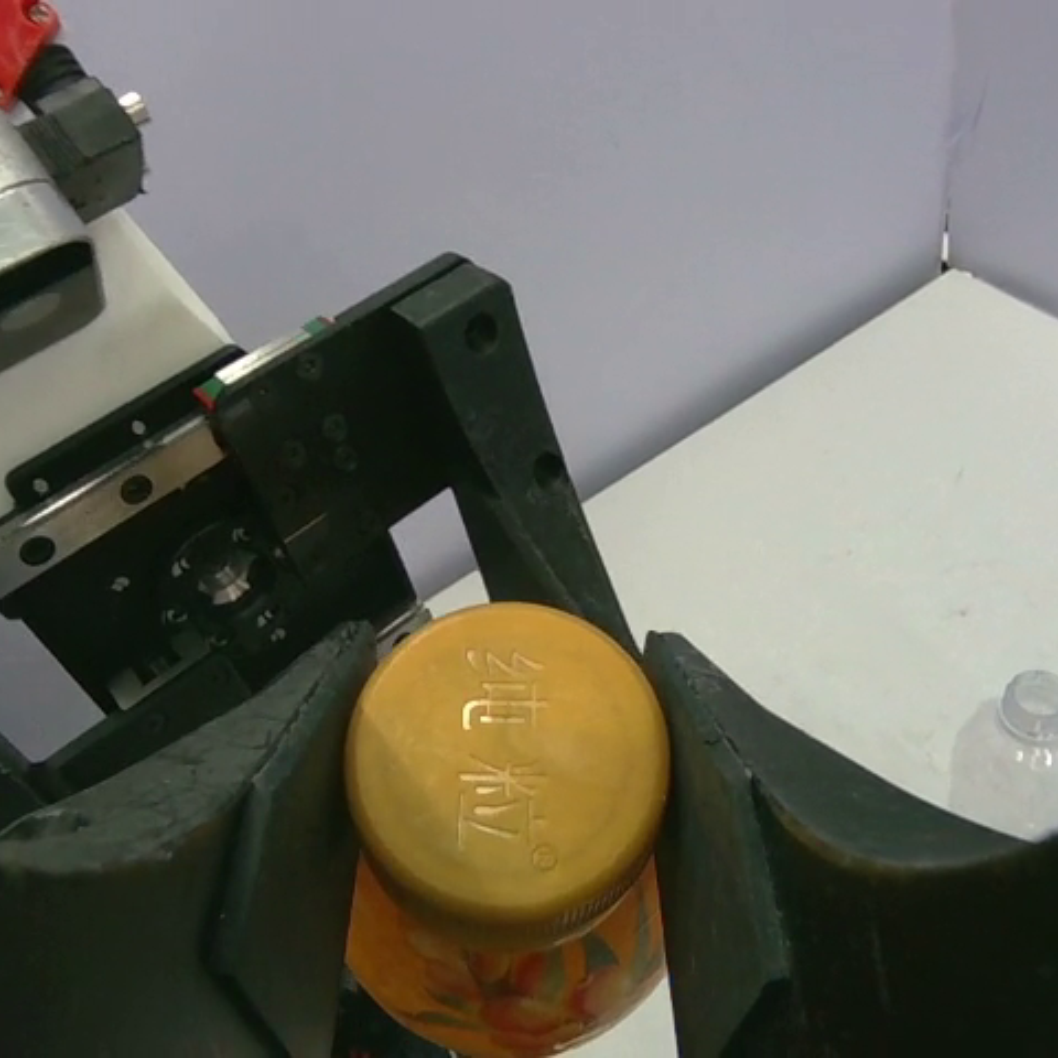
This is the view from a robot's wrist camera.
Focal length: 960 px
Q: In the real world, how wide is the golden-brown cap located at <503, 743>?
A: 3.7 cm
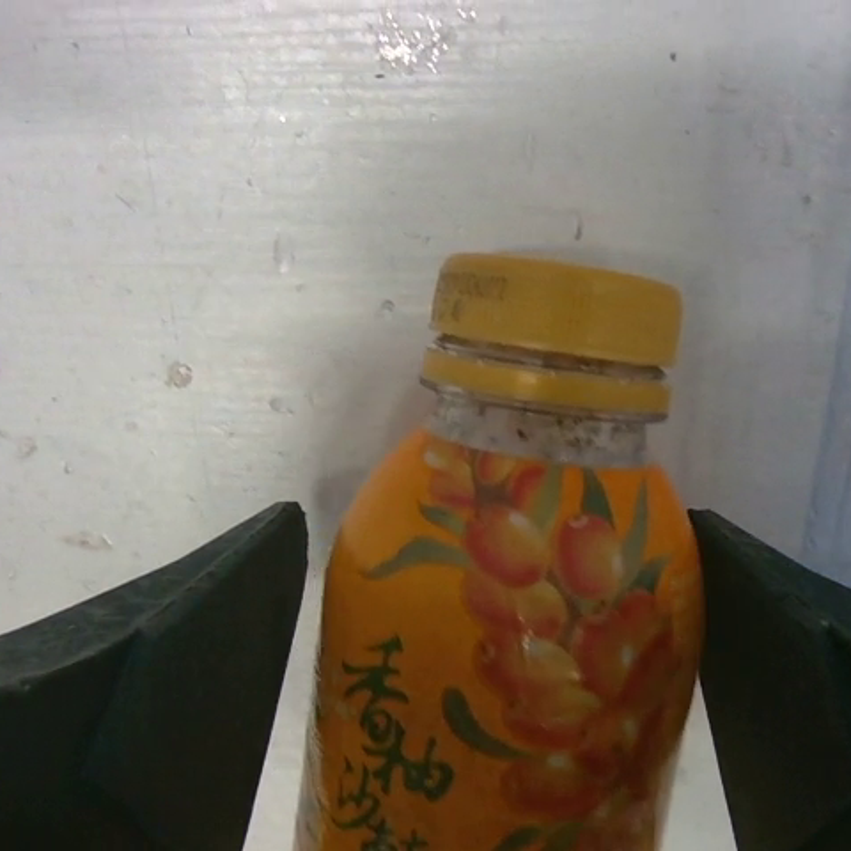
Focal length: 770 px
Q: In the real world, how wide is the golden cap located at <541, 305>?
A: 1.2 cm
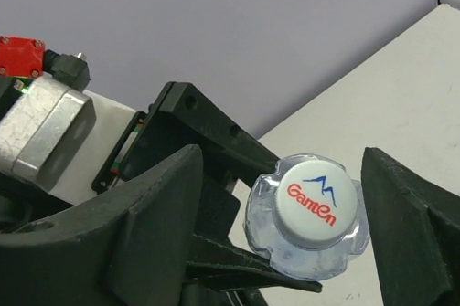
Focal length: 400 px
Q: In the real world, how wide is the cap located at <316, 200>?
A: 3.0 cm
